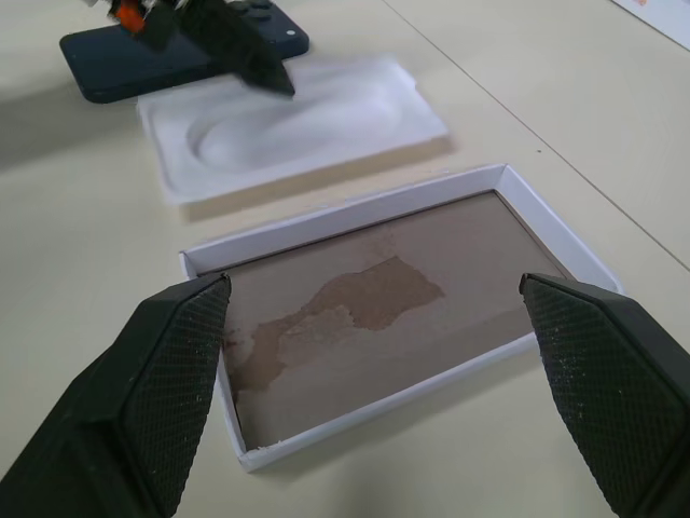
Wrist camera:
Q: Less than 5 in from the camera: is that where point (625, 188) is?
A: nope
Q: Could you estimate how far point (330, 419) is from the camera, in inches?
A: approximately 6.5 in
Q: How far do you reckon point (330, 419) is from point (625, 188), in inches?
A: approximately 9.2 in
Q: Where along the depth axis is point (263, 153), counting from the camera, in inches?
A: approximately 10.1 in
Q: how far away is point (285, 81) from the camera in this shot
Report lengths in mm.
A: approximately 262 mm
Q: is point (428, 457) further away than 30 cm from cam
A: nope
